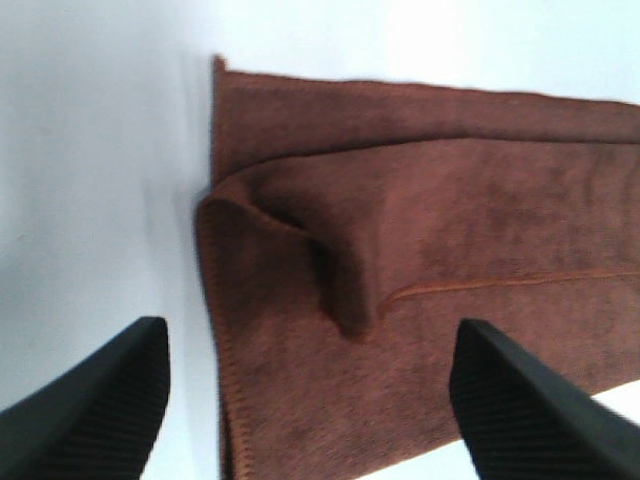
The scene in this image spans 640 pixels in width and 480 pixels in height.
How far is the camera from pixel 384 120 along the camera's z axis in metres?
0.196

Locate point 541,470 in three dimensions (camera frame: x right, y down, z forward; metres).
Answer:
(0.035, 0.036, 0.084)

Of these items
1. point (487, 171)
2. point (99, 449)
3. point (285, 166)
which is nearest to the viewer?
point (99, 449)

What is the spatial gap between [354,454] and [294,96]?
5.35 inches

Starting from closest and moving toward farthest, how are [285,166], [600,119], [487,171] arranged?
[285,166], [487,171], [600,119]

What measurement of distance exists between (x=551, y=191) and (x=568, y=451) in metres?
0.188

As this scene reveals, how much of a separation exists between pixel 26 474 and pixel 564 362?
249 millimetres

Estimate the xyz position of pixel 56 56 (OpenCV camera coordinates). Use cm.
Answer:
(-7.4, -5.1, 14.3)

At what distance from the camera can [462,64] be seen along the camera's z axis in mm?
213

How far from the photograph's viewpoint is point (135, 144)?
155mm

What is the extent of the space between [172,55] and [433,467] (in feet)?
0.626

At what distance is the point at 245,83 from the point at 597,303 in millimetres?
207

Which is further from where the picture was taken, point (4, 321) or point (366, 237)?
point (366, 237)

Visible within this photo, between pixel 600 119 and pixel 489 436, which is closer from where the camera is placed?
pixel 489 436

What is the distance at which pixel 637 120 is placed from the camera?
27.0 centimetres

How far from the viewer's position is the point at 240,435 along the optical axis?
0.177 meters

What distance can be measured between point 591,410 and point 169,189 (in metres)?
0.126

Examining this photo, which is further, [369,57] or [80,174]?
[369,57]

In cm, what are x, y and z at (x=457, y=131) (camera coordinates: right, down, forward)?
(5.7, -4.5, 21.4)

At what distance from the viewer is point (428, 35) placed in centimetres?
20.3

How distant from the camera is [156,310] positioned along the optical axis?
0.535 ft

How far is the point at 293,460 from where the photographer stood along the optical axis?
0.191 m

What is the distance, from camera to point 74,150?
0.148 meters
